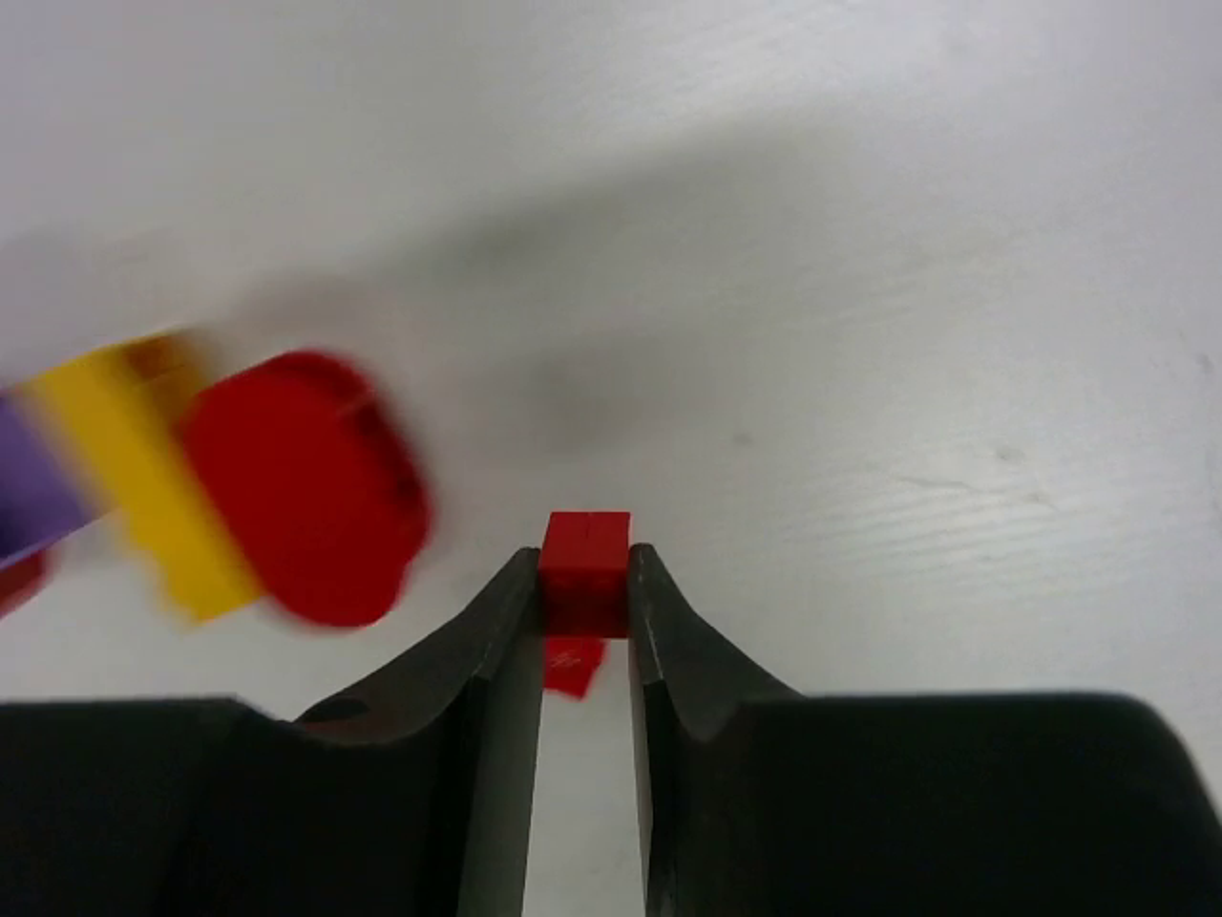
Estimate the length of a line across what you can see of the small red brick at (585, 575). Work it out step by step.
Real span ≈ 1.4 cm
Edges: (541, 575), (625, 575)
Span in pixels = 625 - 541 = 84 px
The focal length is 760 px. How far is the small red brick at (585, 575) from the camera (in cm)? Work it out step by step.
Depth = focal length * real span / span in pixels = 760 * 1.4 / 84 = 12.7 cm
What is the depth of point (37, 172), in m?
0.189
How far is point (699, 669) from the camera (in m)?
0.085
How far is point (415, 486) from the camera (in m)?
0.188
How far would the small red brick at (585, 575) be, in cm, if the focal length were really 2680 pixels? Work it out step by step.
Depth = focal length * real span / span in pixels = 2680 * 1.4 / 84 = 44.7 cm
